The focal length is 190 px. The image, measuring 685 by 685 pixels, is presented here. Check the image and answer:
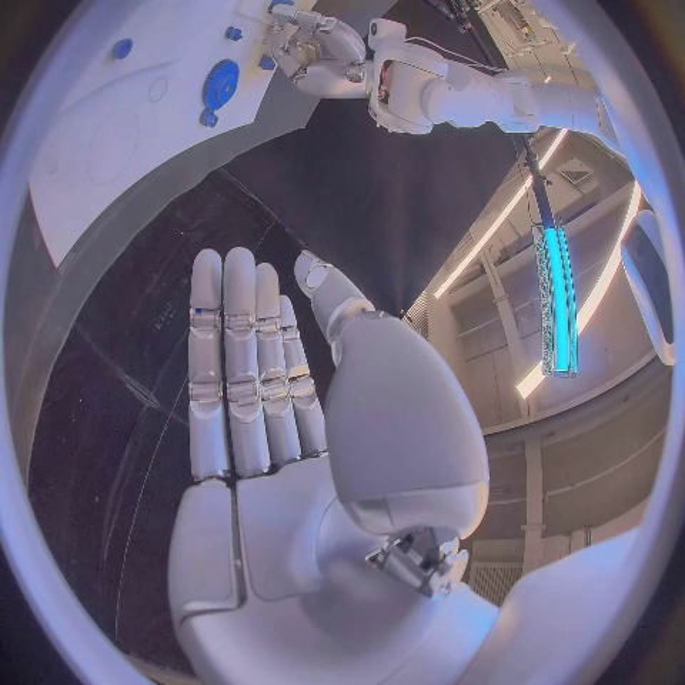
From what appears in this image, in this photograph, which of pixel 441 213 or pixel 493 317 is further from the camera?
pixel 493 317

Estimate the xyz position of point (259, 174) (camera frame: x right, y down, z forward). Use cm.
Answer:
(-38.8, -67.2, 78.4)

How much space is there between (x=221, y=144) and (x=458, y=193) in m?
1.250

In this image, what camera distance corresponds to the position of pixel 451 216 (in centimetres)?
100.3

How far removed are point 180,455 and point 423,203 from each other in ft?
4.903

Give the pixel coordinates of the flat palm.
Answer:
(286, 430)

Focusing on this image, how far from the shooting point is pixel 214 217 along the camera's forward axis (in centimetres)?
72.2

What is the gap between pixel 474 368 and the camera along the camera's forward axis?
2194 millimetres

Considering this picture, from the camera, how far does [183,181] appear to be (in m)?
0.206

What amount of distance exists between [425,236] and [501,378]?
188.4 centimetres

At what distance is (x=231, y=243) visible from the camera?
760 mm

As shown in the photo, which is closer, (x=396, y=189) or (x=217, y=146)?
(x=217, y=146)

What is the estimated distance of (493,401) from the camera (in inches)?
73.27

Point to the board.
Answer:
[114, 159]

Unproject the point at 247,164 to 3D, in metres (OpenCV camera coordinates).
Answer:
(-0.442, -0.707, 0.746)

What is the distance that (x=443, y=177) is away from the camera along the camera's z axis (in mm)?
858

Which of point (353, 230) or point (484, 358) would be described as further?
point (484, 358)

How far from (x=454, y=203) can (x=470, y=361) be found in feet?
6.381

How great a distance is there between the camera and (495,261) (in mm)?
2351
